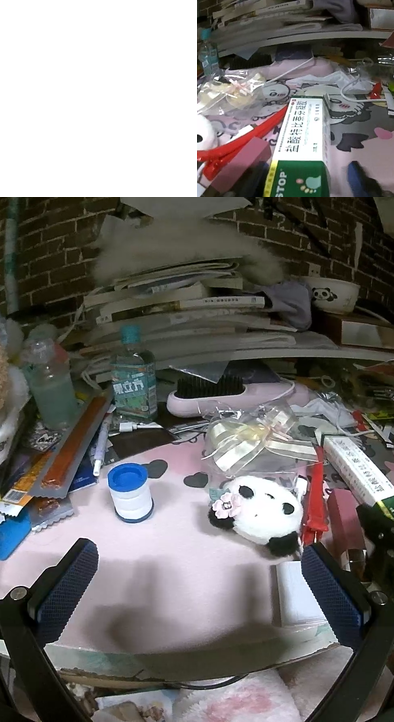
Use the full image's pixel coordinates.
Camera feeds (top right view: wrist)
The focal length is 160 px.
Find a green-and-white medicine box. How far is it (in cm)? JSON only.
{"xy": [301, 154], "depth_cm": 11.2}
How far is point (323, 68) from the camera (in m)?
0.258
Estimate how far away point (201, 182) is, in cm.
11.2
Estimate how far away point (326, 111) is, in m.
0.169
